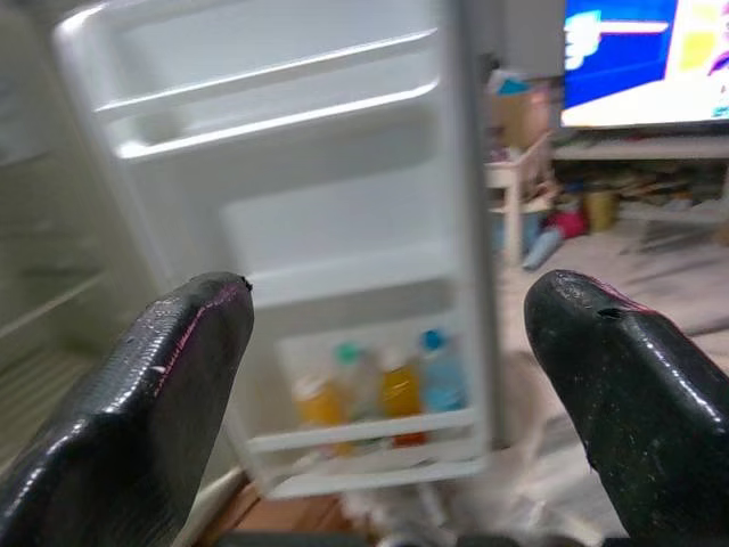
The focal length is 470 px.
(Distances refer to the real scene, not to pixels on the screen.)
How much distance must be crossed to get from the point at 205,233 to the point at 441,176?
30.0cm

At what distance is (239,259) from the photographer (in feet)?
1.983

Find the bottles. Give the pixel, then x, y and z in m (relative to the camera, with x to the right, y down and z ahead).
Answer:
[386,389], at (0.023, 0.159, 0.636)

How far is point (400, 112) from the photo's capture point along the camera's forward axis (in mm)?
472

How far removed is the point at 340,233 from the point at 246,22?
252mm

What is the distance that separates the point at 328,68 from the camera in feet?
1.451

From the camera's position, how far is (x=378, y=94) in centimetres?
45.3

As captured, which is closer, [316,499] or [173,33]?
[173,33]

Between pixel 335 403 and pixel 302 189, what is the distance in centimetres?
30.6

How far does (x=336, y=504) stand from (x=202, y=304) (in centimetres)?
89.0

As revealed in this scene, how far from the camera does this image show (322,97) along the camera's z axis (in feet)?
1.496

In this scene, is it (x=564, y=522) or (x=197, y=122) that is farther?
(x=564, y=522)

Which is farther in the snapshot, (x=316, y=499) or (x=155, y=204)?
(x=316, y=499)

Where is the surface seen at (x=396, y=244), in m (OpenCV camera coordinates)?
(0.034, -0.037, 0.581)

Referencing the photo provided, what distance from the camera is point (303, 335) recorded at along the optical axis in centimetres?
65.0

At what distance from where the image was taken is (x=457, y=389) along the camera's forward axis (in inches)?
24.61

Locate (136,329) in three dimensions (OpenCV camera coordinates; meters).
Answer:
(-0.036, 0.009, 0.070)

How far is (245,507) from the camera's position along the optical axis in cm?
81.1
